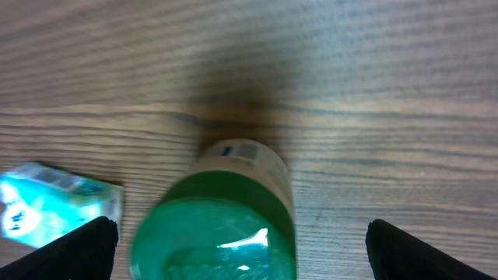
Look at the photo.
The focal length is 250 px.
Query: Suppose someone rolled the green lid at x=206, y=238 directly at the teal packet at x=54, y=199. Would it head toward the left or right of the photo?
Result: left
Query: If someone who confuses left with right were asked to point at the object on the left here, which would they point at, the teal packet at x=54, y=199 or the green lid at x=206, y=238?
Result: the green lid
